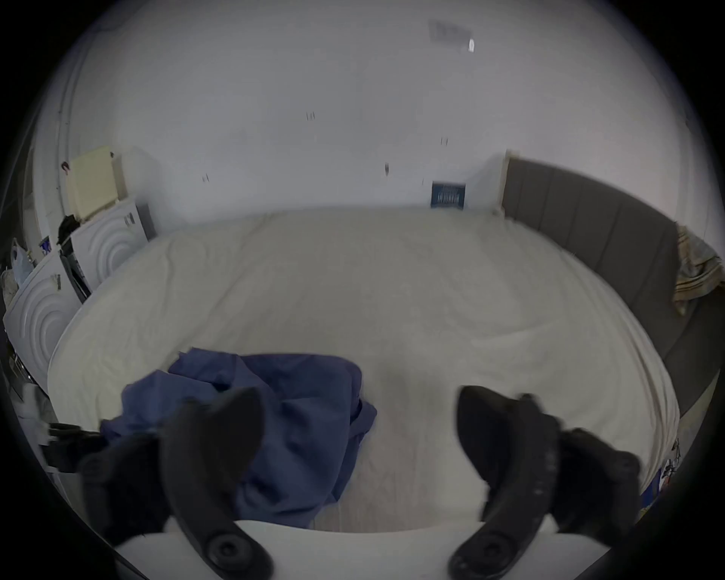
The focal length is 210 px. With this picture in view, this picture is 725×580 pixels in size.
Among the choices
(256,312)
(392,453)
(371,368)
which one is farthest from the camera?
(256,312)

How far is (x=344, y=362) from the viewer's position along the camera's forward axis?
9.49 inches

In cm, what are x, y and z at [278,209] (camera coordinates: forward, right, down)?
(99.8, -43.2, -41.8)

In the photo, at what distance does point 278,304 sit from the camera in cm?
38.0

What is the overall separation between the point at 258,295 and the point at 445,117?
1.041 m

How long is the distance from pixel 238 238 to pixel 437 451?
804mm

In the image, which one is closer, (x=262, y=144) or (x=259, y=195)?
(x=262, y=144)

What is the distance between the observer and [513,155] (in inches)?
27.55

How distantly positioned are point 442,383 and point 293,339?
22.6 cm

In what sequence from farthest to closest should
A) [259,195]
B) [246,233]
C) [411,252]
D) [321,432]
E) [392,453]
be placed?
[259,195] → [246,233] → [411,252] → [392,453] → [321,432]

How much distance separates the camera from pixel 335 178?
91.5 cm

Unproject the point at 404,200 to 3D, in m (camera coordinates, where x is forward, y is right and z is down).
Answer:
(0.973, 0.201, -0.438)

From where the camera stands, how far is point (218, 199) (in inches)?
37.32

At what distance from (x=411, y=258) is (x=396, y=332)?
0.233 m

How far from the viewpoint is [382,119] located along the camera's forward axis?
29.43 inches

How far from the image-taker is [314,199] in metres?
0.972

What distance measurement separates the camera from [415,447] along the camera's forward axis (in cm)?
18.9

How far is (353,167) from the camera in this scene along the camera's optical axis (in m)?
0.884

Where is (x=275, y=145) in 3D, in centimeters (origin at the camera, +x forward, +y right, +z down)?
(80.9, -41.4, -68.9)

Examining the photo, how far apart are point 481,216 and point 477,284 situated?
0.543 metres

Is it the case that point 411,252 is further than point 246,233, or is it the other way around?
point 246,233

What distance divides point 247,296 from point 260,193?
80.1 centimetres

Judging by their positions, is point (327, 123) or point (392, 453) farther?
point (327, 123)
